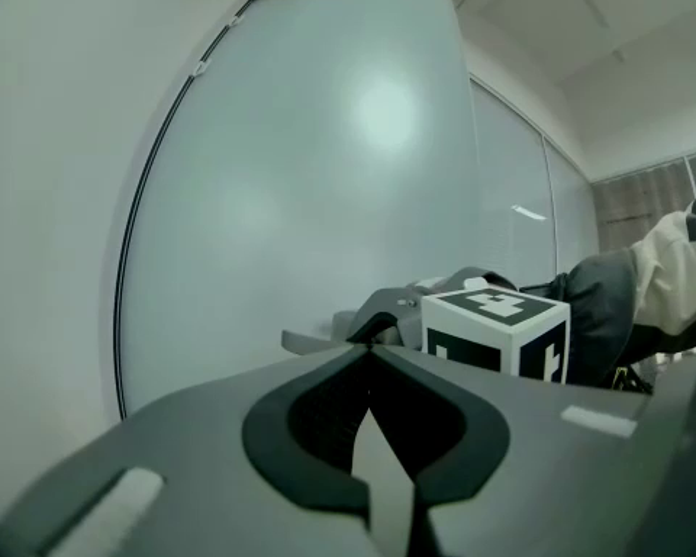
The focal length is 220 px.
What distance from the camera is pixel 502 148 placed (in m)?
0.915

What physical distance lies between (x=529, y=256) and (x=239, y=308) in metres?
1.404

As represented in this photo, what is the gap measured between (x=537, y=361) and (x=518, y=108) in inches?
72.87

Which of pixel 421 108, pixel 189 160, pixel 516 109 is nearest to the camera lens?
pixel 189 160

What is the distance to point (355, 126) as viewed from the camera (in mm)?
666

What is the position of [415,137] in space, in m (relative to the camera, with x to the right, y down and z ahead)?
(0.249, -0.527, 0.689)

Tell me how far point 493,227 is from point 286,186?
3.050ft

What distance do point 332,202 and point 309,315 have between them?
1.181ft

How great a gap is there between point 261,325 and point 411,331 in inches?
22.72

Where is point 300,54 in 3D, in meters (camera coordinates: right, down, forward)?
(-0.209, -0.861, 0.589)

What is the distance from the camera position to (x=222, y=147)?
557mm

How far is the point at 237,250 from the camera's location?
599 millimetres

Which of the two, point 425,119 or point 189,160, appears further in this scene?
point 425,119

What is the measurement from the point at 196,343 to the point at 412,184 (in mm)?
865

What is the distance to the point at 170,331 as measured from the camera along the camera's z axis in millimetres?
552

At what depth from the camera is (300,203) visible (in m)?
0.639

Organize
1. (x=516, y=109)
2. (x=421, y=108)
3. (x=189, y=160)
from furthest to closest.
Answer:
(x=516, y=109)
(x=421, y=108)
(x=189, y=160)

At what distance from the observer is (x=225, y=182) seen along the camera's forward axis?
1.874 ft

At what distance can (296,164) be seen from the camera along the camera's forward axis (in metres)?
0.626

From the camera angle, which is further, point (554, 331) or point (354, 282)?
point (354, 282)

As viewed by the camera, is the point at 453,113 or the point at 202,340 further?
the point at 453,113

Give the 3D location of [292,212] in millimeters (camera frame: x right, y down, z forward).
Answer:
(-171, -196, 634)

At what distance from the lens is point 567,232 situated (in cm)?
118.0
